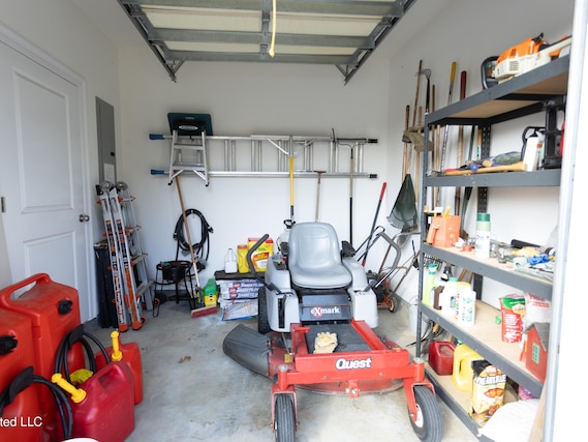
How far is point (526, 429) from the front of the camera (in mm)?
1335

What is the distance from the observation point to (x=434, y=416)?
60.8 inches

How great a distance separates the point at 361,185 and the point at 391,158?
1.50 ft

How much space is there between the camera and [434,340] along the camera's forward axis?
8.13ft

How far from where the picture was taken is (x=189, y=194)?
148 inches

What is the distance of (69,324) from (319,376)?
1235 mm

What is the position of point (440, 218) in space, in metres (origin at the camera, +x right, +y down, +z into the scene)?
(0.85, -0.01, 1.97)

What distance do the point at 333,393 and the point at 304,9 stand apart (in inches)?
101

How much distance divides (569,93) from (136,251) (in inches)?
129

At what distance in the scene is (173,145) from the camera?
345 centimetres

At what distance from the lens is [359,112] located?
156 inches

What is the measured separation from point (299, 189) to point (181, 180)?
136 cm

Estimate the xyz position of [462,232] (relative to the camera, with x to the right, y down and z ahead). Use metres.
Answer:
(1.15, 0.08, 2.32)

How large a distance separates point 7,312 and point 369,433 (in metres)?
1.76

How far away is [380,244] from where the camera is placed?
13.4 ft

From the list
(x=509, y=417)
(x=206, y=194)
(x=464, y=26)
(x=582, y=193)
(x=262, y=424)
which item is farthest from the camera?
(x=206, y=194)

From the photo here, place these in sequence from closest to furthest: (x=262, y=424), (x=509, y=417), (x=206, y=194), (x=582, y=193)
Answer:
(x=582, y=193) → (x=509, y=417) → (x=262, y=424) → (x=206, y=194)

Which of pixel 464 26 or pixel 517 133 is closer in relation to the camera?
pixel 517 133

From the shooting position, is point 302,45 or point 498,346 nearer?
point 498,346

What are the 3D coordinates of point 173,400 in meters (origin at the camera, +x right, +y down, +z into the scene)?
(-0.70, 1.04, 1.91)

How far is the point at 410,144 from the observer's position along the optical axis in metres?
3.45

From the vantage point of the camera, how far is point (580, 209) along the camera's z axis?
3.38 feet

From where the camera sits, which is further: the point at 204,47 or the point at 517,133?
the point at 204,47
